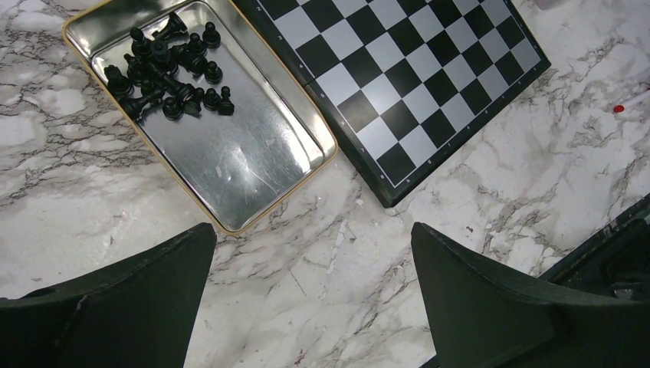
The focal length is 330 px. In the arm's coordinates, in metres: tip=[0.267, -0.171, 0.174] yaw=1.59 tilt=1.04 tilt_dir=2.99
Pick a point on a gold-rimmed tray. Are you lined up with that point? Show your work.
Gold-rimmed tray: at (244, 153)
Spot straight below the gripper: (270, 234)
Offset right in the picture ≈ -0.025 m
Offset up in the picture ≈ 0.071 m
Picture right, in the arm's axes = (cos(yaw), sin(yaw)) = (cos(1.59), sin(1.59)) = (-0.019, 1.000)
Picture up, in the arm's axes = (-sin(yaw), cos(yaw)) = (-1.000, -0.019)
Move = offset right × picture right + offset up × picture up = -0.025 × (-0.019, 1.000) + 0.071 × (-1.000, -0.019) = (-0.071, -0.026) m
Goal = tip + move = (0.267, -0.171) + (-0.071, -0.026) = (0.196, -0.197) m
Distance to move = √((-0.071)² + (-0.026)²) = 0.076 m
Lined up (within 0.02 m)? 0.076 ≥ 0.02, so no
